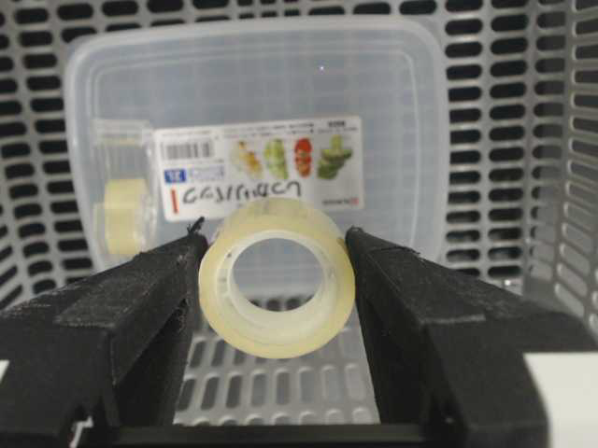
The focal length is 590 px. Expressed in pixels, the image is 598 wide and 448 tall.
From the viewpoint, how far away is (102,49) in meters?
0.318

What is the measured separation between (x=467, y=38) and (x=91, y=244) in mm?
271

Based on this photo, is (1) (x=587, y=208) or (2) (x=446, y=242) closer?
(1) (x=587, y=208)

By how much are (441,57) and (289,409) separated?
22.4 centimetres

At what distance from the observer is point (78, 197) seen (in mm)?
337

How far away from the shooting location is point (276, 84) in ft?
1.063

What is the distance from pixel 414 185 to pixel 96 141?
0.174 m

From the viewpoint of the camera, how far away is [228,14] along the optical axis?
0.365 m

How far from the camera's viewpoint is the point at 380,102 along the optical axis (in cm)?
32.6

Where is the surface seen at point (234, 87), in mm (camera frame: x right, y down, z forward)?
(-29, -73, 325)

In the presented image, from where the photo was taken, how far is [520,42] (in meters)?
0.388

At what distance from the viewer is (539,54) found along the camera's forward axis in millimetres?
387

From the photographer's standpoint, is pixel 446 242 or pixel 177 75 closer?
pixel 177 75

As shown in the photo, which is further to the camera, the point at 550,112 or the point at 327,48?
the point at 550,112

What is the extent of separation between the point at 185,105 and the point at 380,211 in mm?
125

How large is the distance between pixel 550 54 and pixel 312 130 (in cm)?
17.6

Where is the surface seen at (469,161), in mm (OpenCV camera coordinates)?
(126, -41, 413)

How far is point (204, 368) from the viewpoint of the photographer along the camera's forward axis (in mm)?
386

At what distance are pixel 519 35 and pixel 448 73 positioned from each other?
0.050 m

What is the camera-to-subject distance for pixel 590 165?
1.173ft

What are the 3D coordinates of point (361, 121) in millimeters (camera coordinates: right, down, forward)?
(40, -55, 329)
